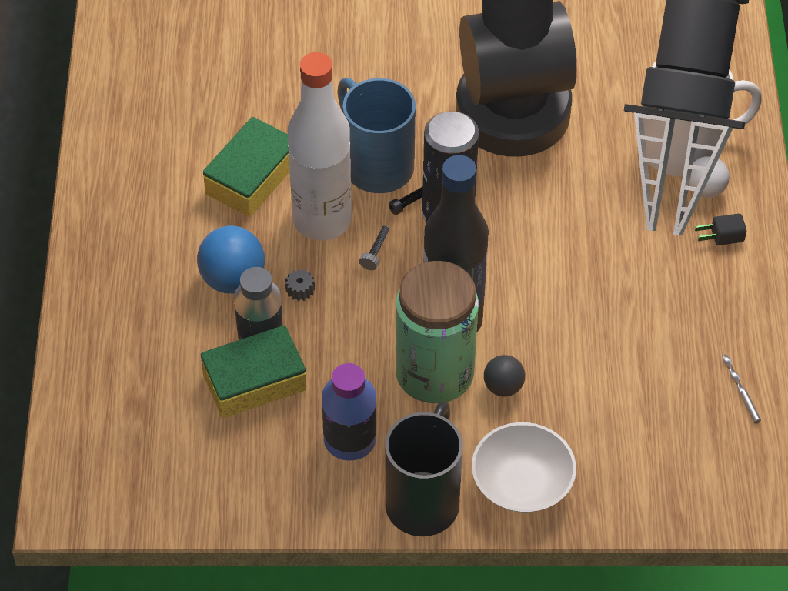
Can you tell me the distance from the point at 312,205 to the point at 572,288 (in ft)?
0.888

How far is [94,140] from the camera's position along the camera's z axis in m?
2.217

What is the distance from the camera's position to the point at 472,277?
1989mm

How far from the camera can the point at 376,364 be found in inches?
80.83

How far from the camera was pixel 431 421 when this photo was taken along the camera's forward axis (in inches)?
74.95

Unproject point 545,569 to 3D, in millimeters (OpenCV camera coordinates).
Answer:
(194, 352, 2717)

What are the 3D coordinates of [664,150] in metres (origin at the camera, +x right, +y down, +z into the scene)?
(0.218, -0.117, 1.706)

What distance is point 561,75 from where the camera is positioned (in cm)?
213.5

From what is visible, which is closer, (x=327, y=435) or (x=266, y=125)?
(x=327, y=435)

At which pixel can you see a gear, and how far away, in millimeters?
(299,285), 2090 millimeters

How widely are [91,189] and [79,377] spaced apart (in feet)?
0.761

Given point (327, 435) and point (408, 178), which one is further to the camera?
point (408, 178)

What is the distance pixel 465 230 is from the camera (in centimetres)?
194.2

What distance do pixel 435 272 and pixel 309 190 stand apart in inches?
7.73

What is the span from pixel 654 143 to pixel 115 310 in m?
0.573

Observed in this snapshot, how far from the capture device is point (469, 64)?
2159 mm

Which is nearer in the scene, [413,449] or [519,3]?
[413,449]

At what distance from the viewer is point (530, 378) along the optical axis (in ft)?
6.707
